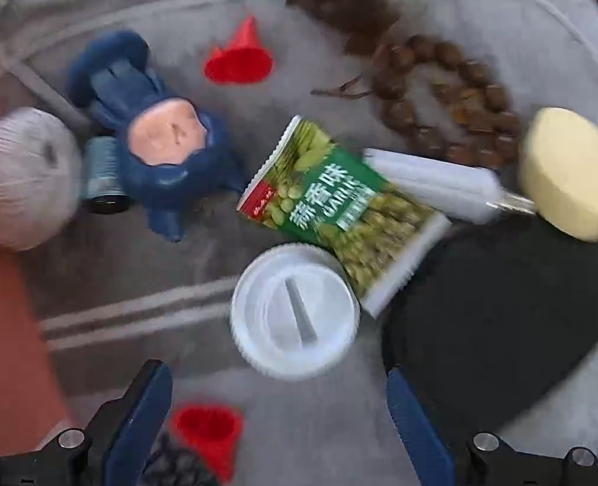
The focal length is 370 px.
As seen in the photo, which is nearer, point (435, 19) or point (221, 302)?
point (221, 302)

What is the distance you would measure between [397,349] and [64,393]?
0.173 m

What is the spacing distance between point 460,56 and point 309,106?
0.368ft

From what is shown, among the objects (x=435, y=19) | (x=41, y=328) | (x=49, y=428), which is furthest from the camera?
(x=435, y=19)

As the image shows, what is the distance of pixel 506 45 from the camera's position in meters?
0.209

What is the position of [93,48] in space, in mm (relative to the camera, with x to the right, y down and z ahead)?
(-94, -95, 136)

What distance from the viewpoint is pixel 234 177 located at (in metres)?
0.168

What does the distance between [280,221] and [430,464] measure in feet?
0.413

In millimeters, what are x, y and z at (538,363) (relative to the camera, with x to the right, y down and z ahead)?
(138, 65, 169)

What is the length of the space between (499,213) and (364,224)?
81 mm

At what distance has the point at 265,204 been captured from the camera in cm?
17.3

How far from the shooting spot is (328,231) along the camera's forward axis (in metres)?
0.166

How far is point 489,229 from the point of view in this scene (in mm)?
177

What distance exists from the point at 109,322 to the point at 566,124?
0.963 ft

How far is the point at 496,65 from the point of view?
8.09 inches

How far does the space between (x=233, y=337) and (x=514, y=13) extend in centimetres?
31.2

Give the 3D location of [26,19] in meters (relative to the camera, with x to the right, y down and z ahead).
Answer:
(-0.177, -0.156, 0.160)

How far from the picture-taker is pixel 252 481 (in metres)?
0.166

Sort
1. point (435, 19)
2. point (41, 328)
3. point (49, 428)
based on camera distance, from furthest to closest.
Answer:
point (435, 19) > point (41, 328) > point (49, 428)

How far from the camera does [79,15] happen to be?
0.549 feet

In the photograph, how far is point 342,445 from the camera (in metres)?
0.172

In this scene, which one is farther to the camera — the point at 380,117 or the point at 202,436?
the point at 380,117

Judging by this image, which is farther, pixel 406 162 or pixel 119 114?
pixel 406 162
